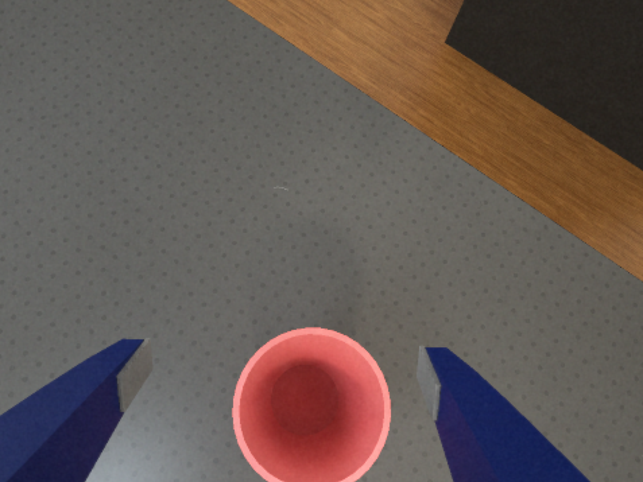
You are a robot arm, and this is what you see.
Seen from the camera, point (252, 123) lies at a depth of 37 cm.
The camera sees the cup near (312, 411) at a depth of 31 cm.
The range from the camera to point (86, 314) is 32 cm.
The front-to-back separation from point (113, 447) back to point (399, 26) is 125 cm.
The distance between the camera and point (523, 335) comes out to 34 cm.
The camera is separated from point (61, 314) by 32 cm.
